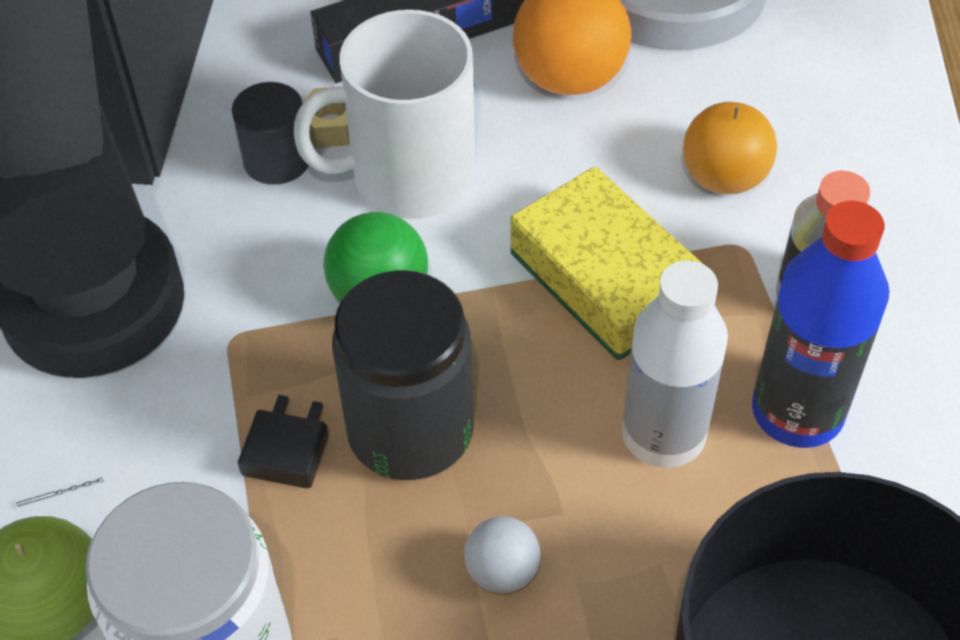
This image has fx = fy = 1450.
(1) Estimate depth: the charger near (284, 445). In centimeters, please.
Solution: 86.3 centimetres
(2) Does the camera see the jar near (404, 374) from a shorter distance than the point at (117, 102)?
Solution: yes
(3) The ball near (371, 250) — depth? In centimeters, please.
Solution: 89.0 centimetres
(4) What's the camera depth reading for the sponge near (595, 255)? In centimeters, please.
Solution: 91.8 centimetres
